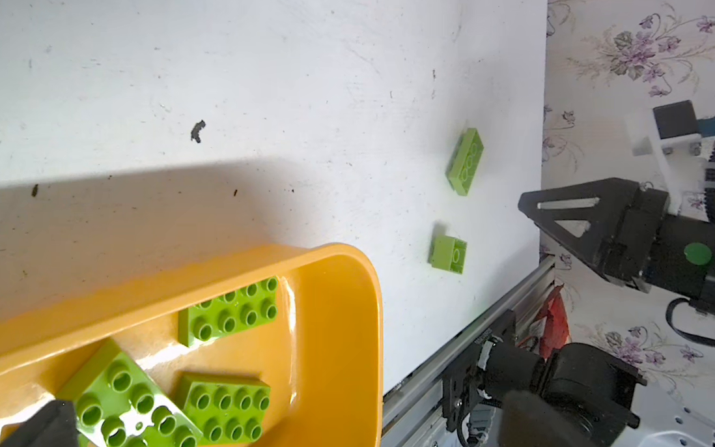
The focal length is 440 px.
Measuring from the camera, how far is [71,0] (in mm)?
167

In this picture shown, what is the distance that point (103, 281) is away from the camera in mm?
200

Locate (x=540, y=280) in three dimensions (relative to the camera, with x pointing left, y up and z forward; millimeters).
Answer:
(-282, -79, 761)

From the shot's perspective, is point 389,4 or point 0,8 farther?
point 389,4

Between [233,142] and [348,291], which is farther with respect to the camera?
[348,291]

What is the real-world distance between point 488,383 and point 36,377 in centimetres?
49.0

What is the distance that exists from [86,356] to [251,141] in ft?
0.451

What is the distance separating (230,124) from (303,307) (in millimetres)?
125

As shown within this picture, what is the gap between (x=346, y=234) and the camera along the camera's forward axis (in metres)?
0.348

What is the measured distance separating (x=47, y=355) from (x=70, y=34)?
0.414 feet

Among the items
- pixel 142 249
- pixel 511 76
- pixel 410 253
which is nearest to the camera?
pixel 142 249

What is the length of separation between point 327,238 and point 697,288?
27.4 cm

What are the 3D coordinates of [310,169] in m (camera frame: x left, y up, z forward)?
(0.035, 0.037, 0.305)

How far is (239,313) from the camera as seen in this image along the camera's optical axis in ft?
0.852

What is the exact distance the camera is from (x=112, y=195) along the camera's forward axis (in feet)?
0.644

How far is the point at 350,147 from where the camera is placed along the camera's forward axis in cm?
33.7

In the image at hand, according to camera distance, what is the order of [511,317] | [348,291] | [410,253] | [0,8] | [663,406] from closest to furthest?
[0,8] < [348,291] < [410,253] < [663,406] < [511,317]

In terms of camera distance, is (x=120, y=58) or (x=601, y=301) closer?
(x=120, y=58)

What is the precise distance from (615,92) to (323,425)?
680mm

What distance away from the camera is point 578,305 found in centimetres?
83.9

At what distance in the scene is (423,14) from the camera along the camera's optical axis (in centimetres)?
39.9

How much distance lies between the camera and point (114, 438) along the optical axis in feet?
0.626

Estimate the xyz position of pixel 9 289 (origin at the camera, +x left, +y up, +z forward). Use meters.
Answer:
(0.146, -0.026, 0.168)
